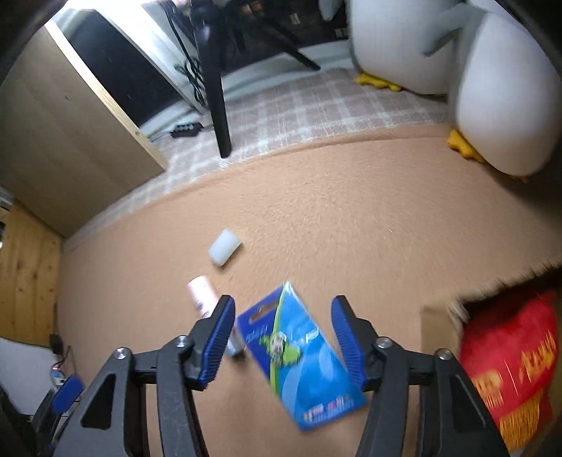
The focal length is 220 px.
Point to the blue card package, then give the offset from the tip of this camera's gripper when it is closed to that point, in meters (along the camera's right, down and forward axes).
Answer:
(299,355), offset (0.011, 0.043, 0.011)

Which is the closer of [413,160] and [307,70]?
[413,160]

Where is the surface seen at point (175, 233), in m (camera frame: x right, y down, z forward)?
(-0.123, -0.012, 0.229)

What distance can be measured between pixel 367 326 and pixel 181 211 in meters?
0.230

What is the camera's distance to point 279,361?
0.144m

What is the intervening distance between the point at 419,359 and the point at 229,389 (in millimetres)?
159

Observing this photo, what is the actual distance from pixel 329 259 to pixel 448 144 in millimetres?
167

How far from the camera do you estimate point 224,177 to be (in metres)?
0.226

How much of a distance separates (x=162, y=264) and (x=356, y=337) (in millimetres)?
223

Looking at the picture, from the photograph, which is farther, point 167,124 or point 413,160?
point 167,124

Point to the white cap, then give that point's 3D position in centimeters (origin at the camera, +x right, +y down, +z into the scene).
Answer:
(224, 246), at (-5.0, 0.3, 18.5)

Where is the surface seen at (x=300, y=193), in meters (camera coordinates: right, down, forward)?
(0.016, -0.044, 0.187)

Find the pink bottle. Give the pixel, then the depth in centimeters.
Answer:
[202,295], 17.0 centimeters

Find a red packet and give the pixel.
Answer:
[513,366]

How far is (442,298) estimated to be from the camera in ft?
0.403

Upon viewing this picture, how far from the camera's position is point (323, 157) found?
190 mm

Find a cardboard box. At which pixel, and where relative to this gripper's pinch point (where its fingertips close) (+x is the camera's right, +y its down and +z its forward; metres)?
[440,337], offset (0.081, 0.012, -0.047)

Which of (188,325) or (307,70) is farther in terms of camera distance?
(307,70)

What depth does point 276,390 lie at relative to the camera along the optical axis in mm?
139

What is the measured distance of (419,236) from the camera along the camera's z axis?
0.465 feet

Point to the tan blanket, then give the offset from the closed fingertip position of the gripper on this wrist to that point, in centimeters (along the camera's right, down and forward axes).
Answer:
(351,218), offset (5.4, -5.6, 3.6)

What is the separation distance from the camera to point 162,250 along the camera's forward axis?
0.753 ft

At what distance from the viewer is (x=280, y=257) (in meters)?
0.176
